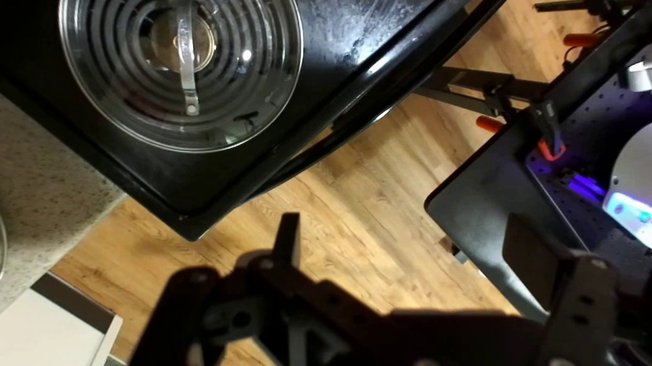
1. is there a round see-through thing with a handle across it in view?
yes, there is
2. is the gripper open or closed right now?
the gripper is open, with its two fingers spread well apart.
3. Need to know if the surface at <320, 178> is further from the camera than the spot at <163, 42>. Answer yes or no.
yes
4. Quick one: depth of the surface at <435, 156>?
155.2 cm
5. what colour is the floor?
the floor is a light brown wood colour.
